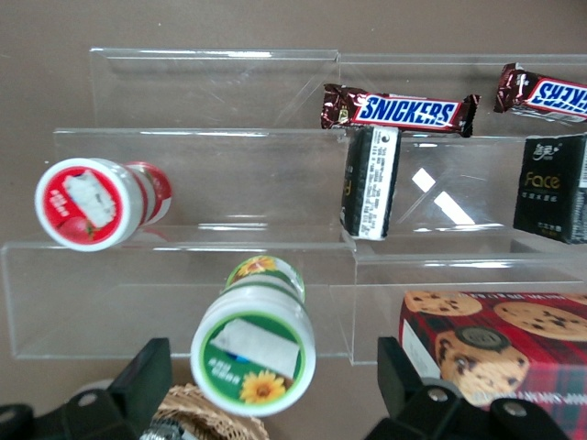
Tell me if the sunflower would slide into a 40 millimeters opening without touching the sides. Yes or no? Answer: yes
Measure the straight-line distance from the red-lidded bottle located at (92, 203) to the cookie box located at (495, 353). Answer in millimeters. Answer: Approximately 224 millimeters.
